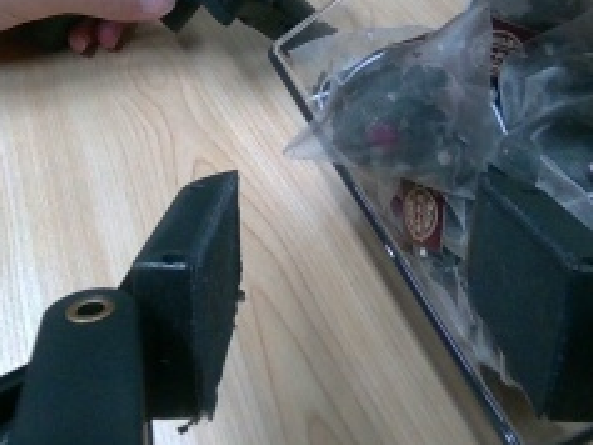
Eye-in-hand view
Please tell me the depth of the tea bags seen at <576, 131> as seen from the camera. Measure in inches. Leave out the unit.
5.0

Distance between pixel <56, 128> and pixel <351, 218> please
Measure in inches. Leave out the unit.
5.6

